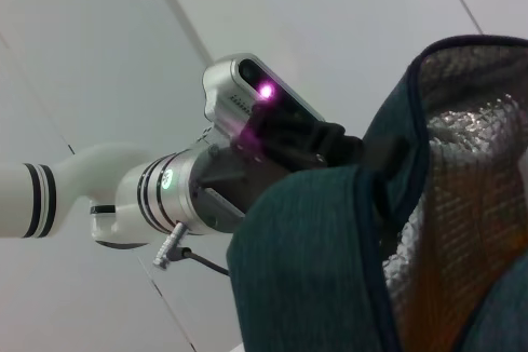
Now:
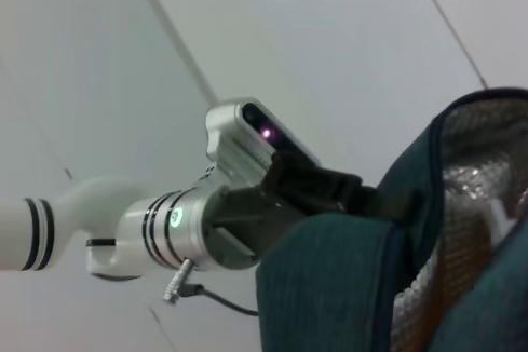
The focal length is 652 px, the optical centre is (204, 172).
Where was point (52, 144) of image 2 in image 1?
[53, 117]
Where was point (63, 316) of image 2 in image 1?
[65, 289]
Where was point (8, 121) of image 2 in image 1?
[8, 94]
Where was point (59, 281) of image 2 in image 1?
[62, 254]
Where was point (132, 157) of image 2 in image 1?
[134, 130]
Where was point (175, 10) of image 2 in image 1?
out of view
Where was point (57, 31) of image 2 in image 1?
[57, 2]
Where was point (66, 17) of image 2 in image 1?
out of view
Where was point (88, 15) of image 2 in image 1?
out of view
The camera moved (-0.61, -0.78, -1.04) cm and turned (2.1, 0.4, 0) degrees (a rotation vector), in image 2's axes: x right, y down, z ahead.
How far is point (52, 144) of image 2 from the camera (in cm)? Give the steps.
Match in image 1: (53, 117)
Lens distortion: small
Corrected for the turn = (53, 117) rotated by (-2.1, -0.4, 0) degrees = (49, 141)
Shift in x = 49 - 52 = -3 px, too small to triangulate
Estimated depth ≈ 153.9 cm
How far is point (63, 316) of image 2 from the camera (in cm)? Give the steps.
Match in image 1: (65, 289)
Lens distortion: small
Corrected for the turn = (65, 289) rotated by (-2.1, -0.4, 0) degrees = (59, 314)
Shift in x = 59 - 63 = -4 px, too small to triangulate
Estimated depth ≈ 152.7 cm
